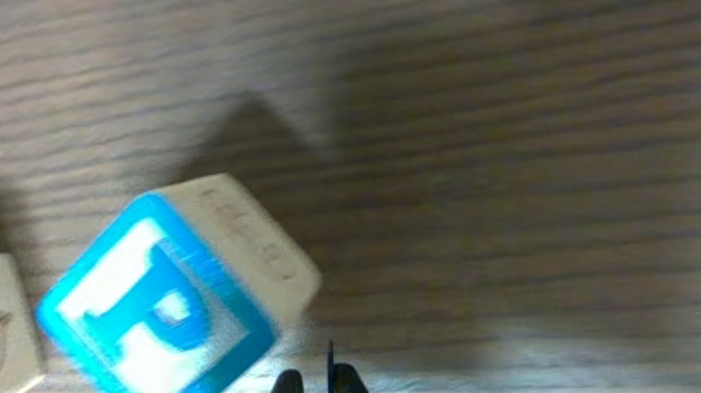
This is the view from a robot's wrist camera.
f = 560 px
range to the cube at (165, 311) ... 0.08 m
the cube at (165, 311) est. width ... 0.04 m
